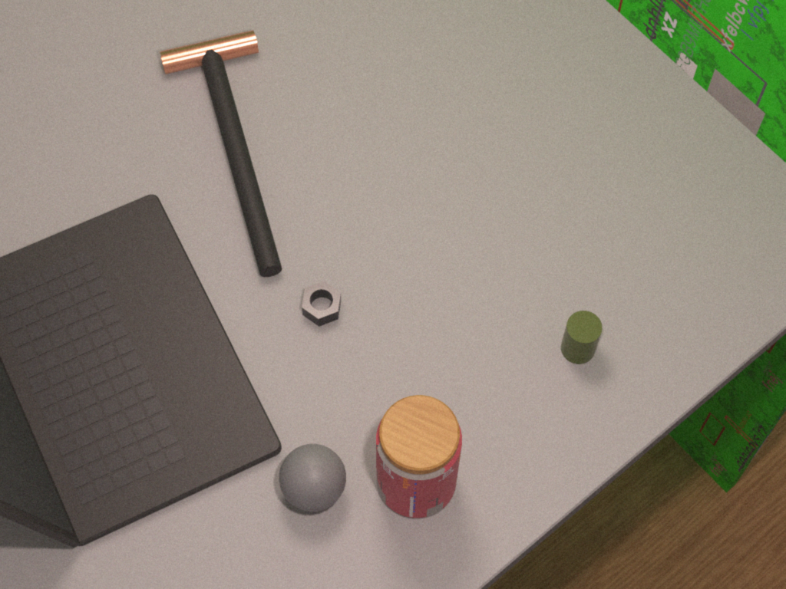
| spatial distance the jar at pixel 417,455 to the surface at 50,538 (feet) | 1.3 |
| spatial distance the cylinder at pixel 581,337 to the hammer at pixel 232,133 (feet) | 1.5 |
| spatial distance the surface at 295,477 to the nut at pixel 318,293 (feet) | 0.7 |
